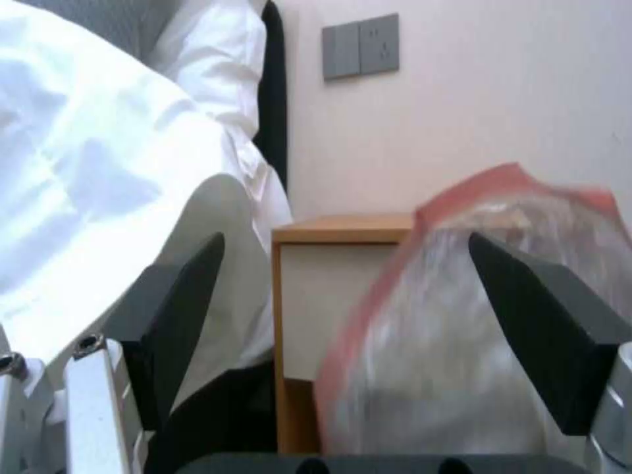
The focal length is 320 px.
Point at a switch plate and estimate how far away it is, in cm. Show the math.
Location: (378, 31)
Endpoints: (359, 44), (398, 43)
Size in the image = sqrt((398 - 359)^2 + (44 - 43)^2) = 39 px
True size: about 8.5 cm
Depth = focal length * true size / size in the image = 320 * 8.5 / 39 = 69.7 cm
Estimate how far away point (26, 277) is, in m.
0.152
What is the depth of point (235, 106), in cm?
61.2
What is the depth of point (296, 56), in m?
0.770
